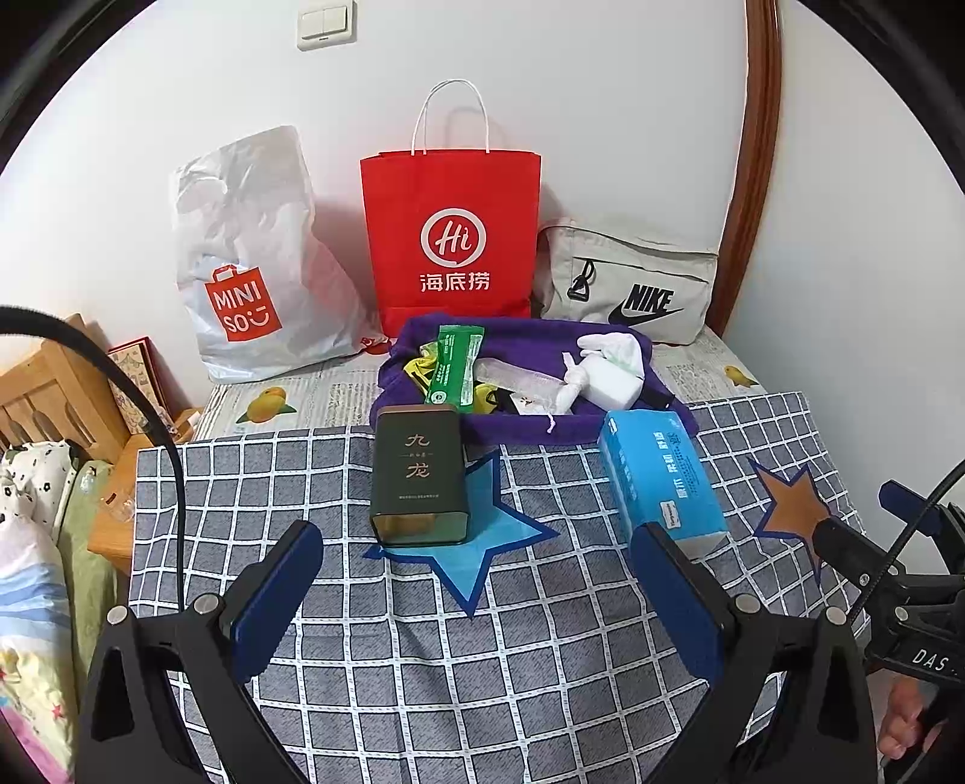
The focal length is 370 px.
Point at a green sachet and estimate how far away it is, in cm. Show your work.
Pixel: (456, 365)
Edges: (435, 361), (473, 368)
Apparent size = √((473 − 435)² + (368 − 361)²) = 39 px
Physical size ≈ 4.6 cm
Distance = focal length × physical size / apparent size = 370 × 4.6 / 39 = 43.6 cm
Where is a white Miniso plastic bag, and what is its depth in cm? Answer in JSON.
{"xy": [248, 266], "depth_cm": 33.6}
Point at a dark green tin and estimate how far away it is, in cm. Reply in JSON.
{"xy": [420, 477], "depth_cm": 29.8}
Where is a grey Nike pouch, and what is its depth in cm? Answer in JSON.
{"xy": [628, 284], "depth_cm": 50.7}
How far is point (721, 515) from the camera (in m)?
0.279
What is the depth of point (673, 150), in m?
0.490
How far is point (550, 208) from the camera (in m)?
0.567
